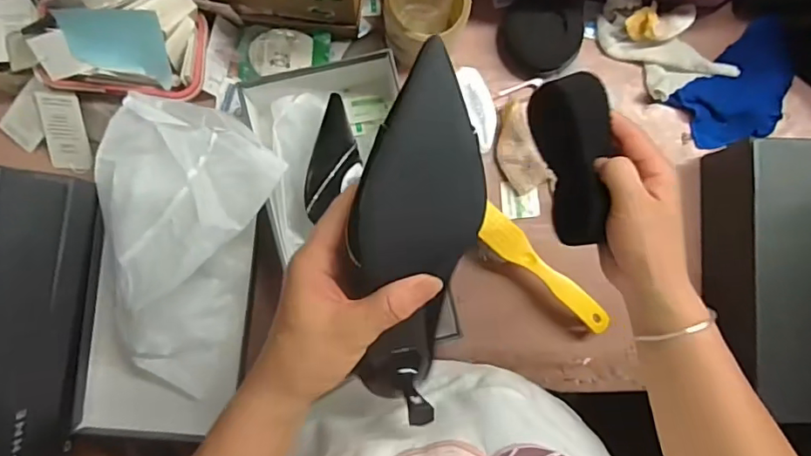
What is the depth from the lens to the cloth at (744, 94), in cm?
65.1
